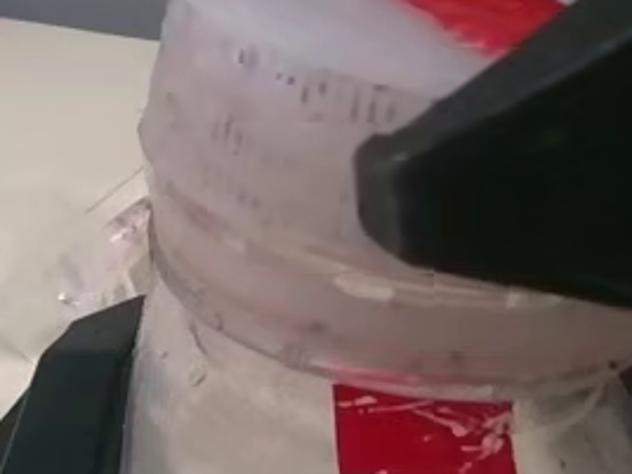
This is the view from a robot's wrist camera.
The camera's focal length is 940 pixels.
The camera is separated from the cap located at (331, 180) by 57 millimetres.
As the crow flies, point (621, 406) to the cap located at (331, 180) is 29 millimetres.
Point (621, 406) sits 69 millimetres from the camera.
